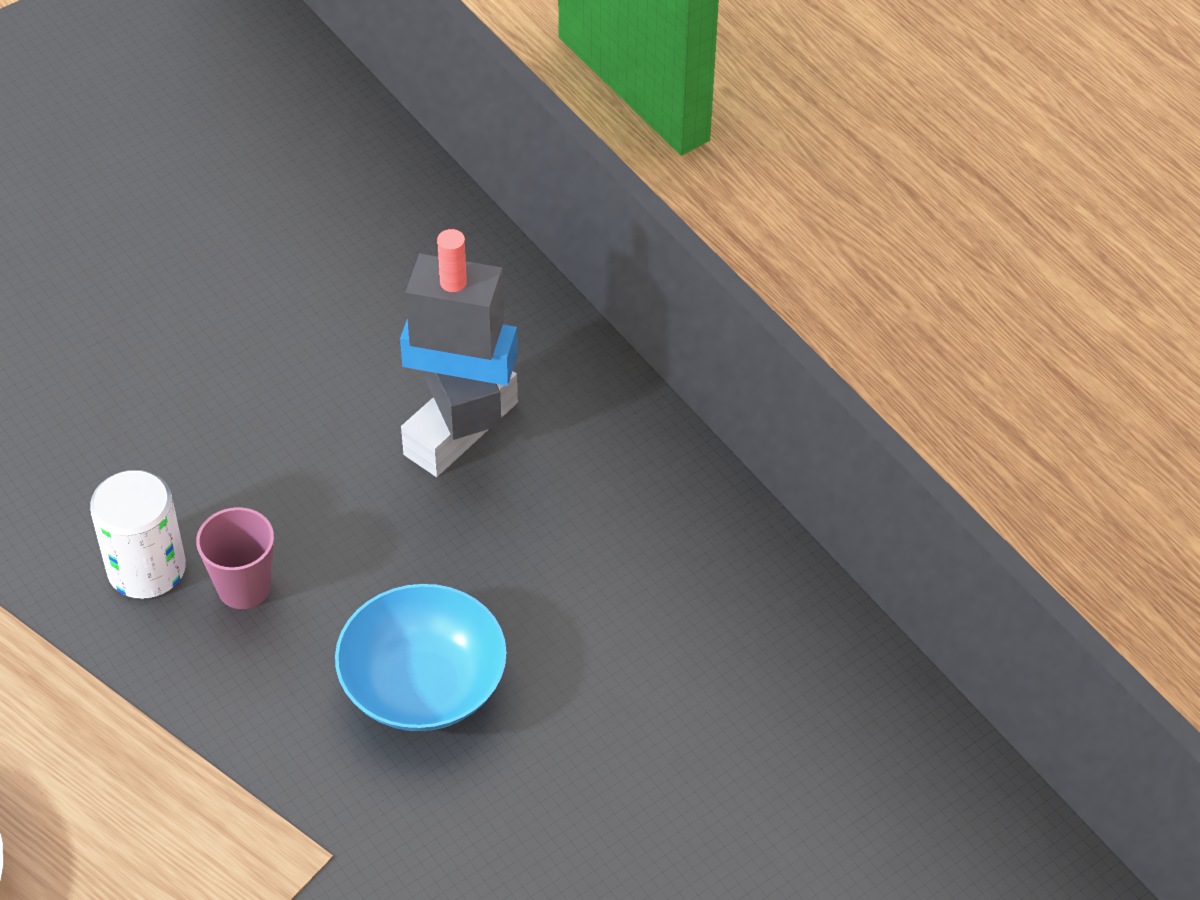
### Give me the depth of point 61,714. In metres, please. Return JSON.
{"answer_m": 2.23}

### What is the distance between the camera and the can @ 138,534 (metres)? Return JSON.
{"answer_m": 2.22}

### Depth to the block @ 455,312, please. In metres, please. Return JSON.
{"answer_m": 2.26}

### How far off is point 441,406 from the bowl @ 420,657 (metres)? Return JSON.
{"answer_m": 0.26}

### Distance, the can @ 138,534 to the cylinder @ 452,260 (metres)? Return JSON.
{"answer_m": 0.38}

### How much distance separates the camera from the bowl @ 420,657 (metres)? Return JSON.
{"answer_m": 2.26}

### Estimate the distance that separates the block @ 455,312 and point 479,409. In metres, please. Return JSON.
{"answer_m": 0.12}

### What's the length of the vector from point 136,43 to point 61,714 (metres)? Return JSON.
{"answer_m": 0.88}

